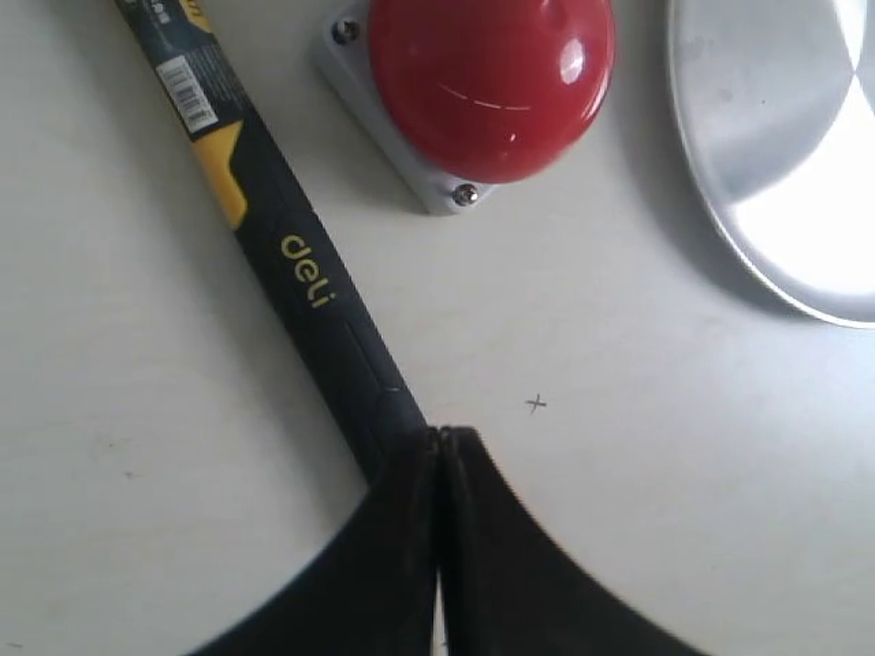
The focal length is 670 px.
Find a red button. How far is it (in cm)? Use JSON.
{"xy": [491, 82], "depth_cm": 21.2}
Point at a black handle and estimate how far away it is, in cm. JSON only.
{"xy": [294, 267], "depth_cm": 23.3}
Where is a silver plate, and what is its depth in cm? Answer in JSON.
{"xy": [793, 152], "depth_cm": 33.5}
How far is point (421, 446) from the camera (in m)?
0.106
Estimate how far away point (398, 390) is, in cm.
25.0
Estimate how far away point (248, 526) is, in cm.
25.5
